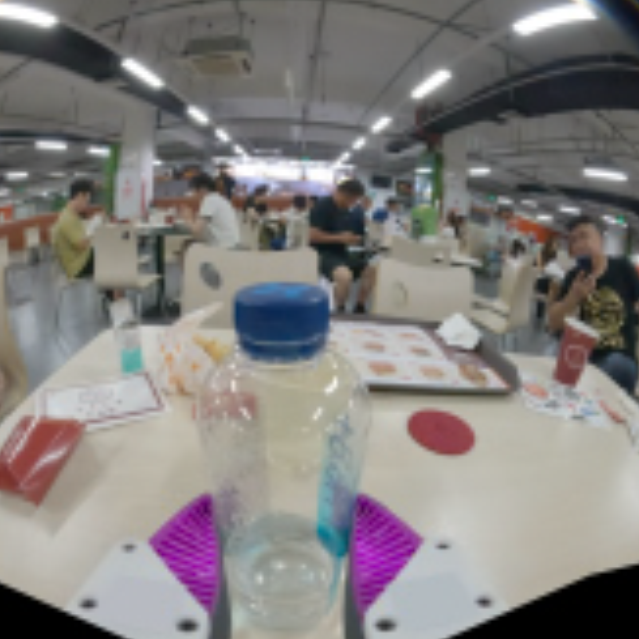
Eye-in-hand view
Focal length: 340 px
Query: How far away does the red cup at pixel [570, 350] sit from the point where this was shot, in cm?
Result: 54.3
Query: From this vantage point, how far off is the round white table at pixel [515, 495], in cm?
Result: 28.2
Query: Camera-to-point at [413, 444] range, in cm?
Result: 35.9
